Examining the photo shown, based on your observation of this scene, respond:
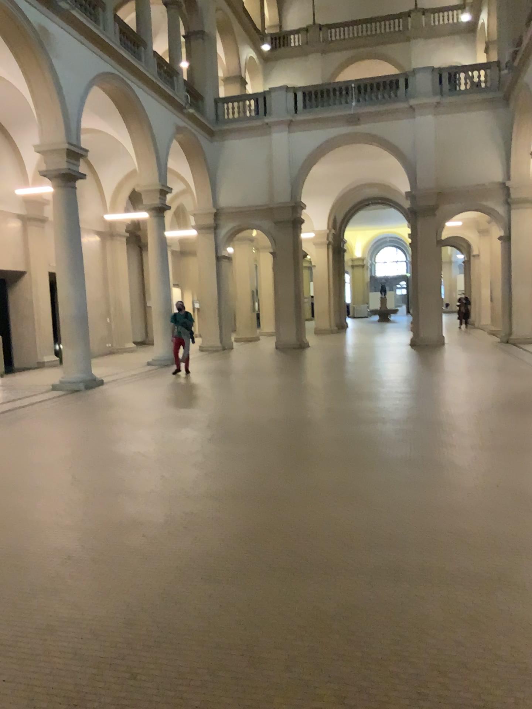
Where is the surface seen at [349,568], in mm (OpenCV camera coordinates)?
(479, 1257, 3359)

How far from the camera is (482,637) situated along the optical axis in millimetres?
2645

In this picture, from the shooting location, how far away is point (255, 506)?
4414mm

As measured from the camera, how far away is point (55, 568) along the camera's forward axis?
3.53 m

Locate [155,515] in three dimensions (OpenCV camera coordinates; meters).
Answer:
(-0.80, 1.24, 4.34)

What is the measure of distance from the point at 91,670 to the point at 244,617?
732 mm

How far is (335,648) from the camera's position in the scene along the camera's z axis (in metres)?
2.60

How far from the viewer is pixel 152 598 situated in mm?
3109

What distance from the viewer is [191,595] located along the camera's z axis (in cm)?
312

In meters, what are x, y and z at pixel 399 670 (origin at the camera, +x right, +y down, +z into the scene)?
(0.55, 1.34, 2.44)

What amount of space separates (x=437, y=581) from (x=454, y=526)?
807 mm

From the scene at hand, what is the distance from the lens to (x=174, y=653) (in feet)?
8.59

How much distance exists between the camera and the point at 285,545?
370 centimetres

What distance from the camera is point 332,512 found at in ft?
13.9
